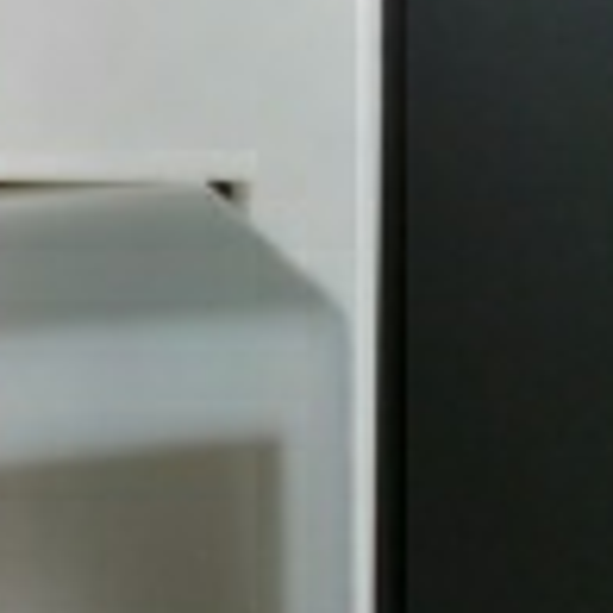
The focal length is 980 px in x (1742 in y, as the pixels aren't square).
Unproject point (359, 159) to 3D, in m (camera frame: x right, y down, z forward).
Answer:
(0.008, -0.013, 0.151)

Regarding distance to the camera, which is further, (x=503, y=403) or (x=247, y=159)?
(x=503, y=403)

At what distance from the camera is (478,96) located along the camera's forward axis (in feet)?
0.606

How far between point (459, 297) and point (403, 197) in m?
0.015

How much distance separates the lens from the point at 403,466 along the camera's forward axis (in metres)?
0.186

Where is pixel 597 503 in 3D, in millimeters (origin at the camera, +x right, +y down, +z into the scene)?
(55, 21, 194)

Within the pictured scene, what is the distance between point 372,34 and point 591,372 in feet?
0.220

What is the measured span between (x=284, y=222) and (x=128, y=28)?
28mm

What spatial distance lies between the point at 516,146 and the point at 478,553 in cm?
4.3

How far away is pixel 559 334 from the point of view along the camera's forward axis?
0.190m

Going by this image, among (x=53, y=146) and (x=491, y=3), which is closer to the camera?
(x=53, y=146)

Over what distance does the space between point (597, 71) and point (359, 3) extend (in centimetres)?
6.0

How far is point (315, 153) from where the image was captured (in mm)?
149

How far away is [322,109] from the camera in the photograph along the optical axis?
14.9 cm

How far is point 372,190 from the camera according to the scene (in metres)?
0.152

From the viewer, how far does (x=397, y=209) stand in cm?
18.3

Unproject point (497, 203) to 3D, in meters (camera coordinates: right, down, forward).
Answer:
(0.035, -0.011, 0.187)

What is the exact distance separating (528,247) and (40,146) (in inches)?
3.66

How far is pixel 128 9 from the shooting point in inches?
5.61

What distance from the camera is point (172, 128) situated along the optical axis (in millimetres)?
145
